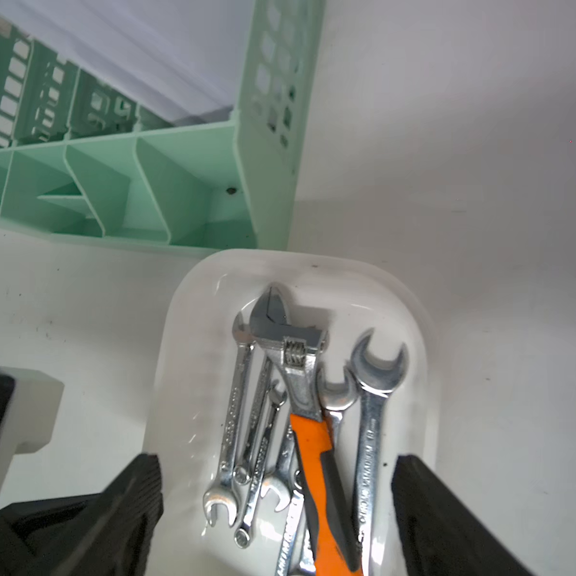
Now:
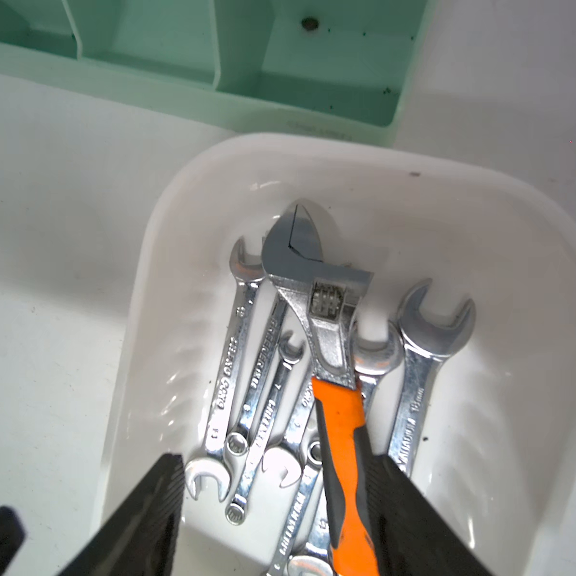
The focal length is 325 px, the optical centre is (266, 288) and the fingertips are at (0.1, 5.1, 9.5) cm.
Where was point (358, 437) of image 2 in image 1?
[325, 460]
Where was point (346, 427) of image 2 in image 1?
[315, 452]
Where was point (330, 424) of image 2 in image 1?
[303, 450]
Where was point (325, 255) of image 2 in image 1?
[290, 321]
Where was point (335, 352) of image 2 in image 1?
[304, 392]
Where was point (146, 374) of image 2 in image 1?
[173, 413]
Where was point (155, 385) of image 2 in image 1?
[180, 423]
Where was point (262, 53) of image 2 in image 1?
[207, 212]
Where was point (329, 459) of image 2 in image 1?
[305, 481]
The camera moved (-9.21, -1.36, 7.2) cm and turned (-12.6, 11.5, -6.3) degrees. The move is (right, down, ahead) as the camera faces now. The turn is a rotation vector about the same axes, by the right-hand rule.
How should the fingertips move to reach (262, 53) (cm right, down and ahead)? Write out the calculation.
Same point in image 1: (207, 212)
Lens distortion: small
Without the rotation = (207, 212) rotated by (12.6, -11.5, 6.3) degrees = (142, 113)
Parallax in x = 142 - 262 = -120 px
Pixels from centre = 142 - 266 = -124 px
Depth = (focal length * move right - pixels from centre * move ahead) / parallax = (325 * (-9.21) - (-124) * 7.2) / (-120) = (-2993.25 - (-892.8)) / (-120) = -2100.45 / (-120) = 17.5 cm
Right of the camera ≈ -0.2 cm
Down from the camera ≈ -11.8 cm
Offset = (right, down, depth) - fingertips = (-0.2, -11.8, 17.5) - (0.1, 5.1, 9.5) = (-0.3, -16.9, 8.0) cm
Is that point where the fingertips would close? no
